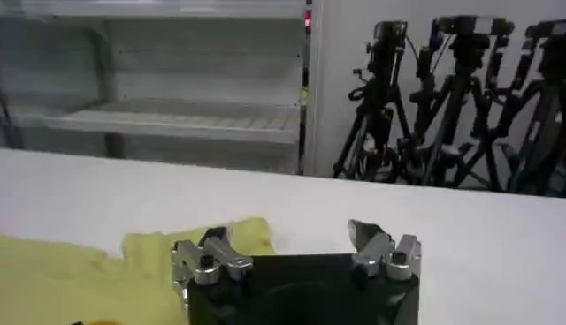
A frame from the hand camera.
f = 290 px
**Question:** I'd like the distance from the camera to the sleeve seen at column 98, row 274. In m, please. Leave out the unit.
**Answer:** 0.263

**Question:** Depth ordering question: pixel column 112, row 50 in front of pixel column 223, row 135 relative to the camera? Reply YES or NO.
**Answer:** NO

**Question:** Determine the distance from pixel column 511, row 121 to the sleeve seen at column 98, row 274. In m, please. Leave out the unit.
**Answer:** 1.335

